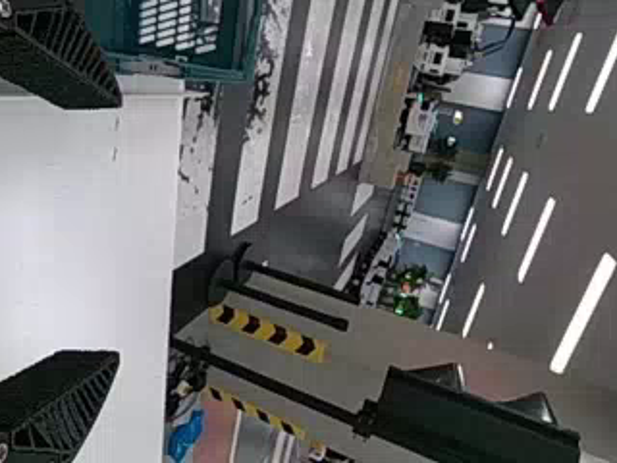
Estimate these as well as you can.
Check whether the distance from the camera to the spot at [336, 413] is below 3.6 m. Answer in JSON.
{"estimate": true}
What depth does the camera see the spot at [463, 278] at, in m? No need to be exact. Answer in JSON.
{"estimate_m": 11.0}
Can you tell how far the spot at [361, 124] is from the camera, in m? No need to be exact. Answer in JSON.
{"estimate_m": 5.7}
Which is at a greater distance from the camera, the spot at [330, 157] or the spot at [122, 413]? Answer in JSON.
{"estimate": "spot at [330, 157]"}
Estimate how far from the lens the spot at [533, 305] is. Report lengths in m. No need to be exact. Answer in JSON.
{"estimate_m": 5.3}
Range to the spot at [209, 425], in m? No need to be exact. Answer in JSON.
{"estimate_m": 3.1}
